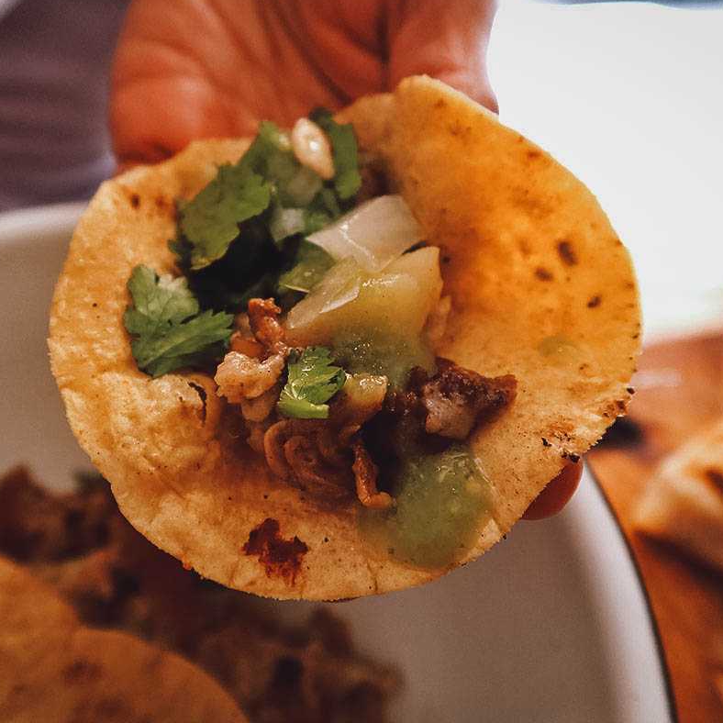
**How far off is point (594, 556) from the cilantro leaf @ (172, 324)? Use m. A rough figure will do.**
~0.10 m

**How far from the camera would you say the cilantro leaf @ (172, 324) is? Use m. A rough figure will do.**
~0.18 m

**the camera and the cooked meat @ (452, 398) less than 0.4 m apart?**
yes

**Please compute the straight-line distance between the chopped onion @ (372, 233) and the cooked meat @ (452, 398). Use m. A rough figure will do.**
~0.04 m

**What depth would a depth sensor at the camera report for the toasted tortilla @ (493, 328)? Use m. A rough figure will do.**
~0.19 m

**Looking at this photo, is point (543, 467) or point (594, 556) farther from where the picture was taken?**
point (594, 556)

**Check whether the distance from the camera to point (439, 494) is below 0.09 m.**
no

